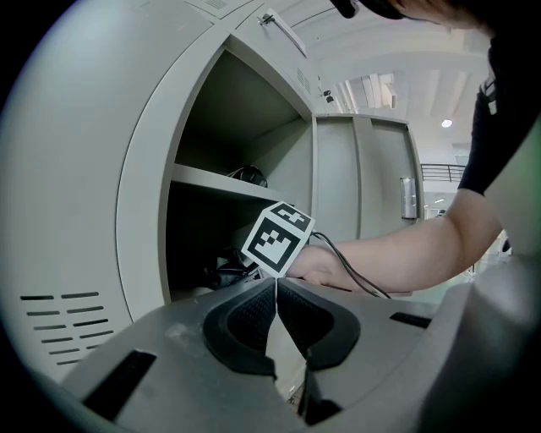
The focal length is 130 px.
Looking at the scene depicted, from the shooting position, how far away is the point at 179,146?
372 millimetres

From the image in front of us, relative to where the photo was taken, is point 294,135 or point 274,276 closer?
point 274,276

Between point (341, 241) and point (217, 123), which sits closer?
point (341, 241)

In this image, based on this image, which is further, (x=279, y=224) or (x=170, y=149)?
(x=279, y=224)

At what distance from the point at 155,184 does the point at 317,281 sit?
0.22 meters

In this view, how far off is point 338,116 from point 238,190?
0.29 metres

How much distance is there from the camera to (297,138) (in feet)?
1.01

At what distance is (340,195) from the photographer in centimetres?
24.8

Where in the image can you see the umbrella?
(221, 270)

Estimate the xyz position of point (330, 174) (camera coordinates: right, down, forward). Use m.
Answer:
(0.128, -0.091, 0.257)

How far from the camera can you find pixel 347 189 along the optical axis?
24.2 cm

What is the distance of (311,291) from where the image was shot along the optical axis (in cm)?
7.8

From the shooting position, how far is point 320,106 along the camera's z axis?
0.985ft

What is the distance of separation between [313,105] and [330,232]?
32.5cm

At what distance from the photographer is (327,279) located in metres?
0.17

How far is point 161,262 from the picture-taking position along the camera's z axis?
0.250 ft

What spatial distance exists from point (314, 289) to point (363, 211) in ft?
0.73

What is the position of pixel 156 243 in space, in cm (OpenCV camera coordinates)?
(-8.2, 1.9, 7.2)
